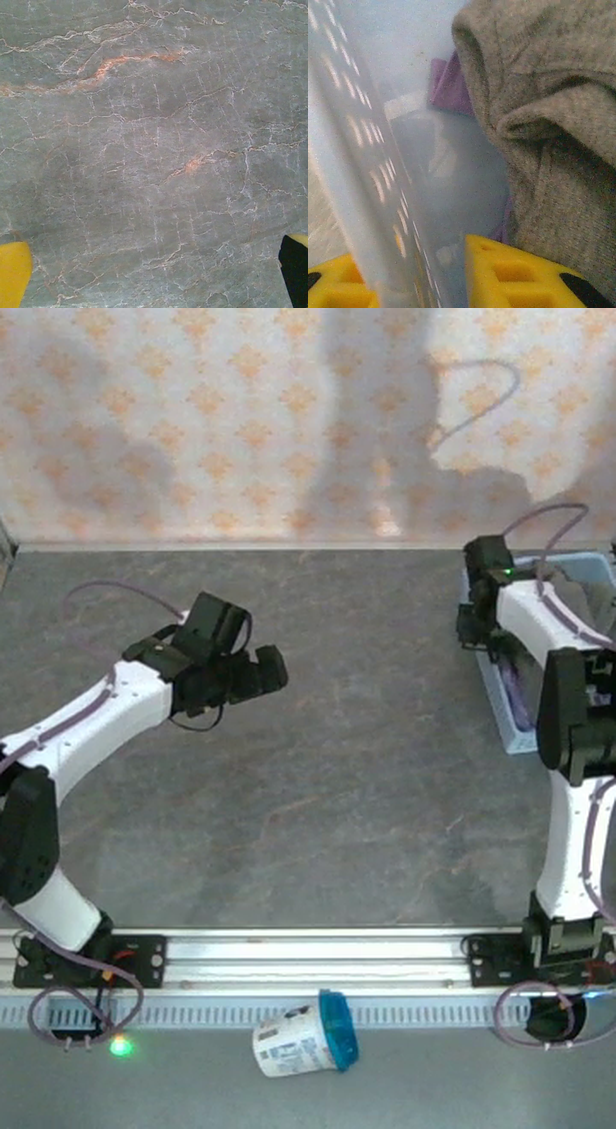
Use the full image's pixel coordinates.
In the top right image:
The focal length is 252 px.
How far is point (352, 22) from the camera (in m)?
0.125
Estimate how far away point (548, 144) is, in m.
0.074
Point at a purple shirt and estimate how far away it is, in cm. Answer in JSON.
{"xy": [447, 86], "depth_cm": 12.8}
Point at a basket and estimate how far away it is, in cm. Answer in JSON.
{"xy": [348, 160], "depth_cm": 5.5}
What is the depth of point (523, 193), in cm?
8.1
